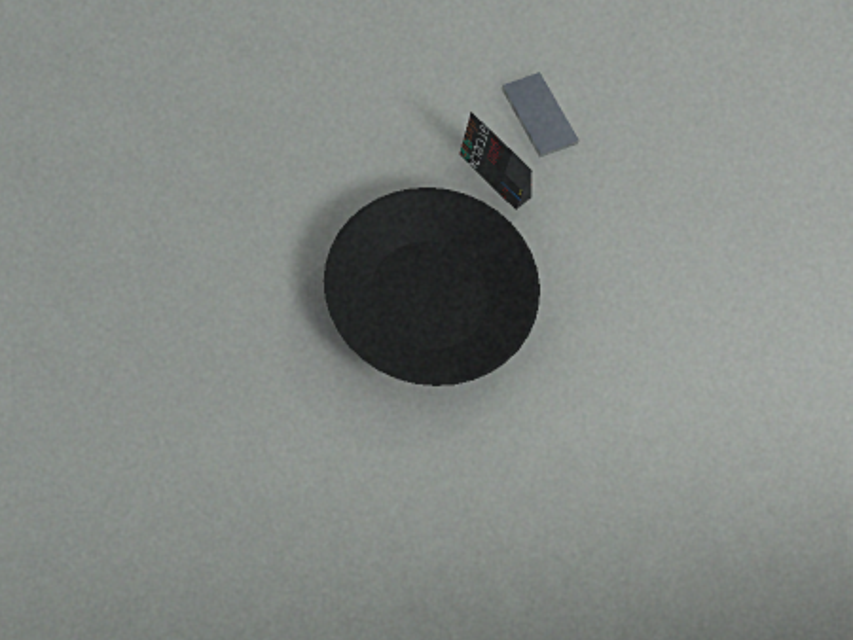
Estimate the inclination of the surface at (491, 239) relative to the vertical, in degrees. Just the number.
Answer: 54
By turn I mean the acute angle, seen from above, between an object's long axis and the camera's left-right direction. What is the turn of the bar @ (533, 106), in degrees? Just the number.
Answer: 65
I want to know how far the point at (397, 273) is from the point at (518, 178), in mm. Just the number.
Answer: 106
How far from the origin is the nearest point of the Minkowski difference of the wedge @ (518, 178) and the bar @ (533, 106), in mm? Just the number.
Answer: 28
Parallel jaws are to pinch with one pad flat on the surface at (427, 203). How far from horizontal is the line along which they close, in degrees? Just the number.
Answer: 54
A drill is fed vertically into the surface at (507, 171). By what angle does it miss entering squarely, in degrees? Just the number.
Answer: 90
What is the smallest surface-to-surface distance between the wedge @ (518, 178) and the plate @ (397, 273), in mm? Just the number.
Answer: 22
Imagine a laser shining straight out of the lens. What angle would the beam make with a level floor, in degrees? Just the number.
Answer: 67
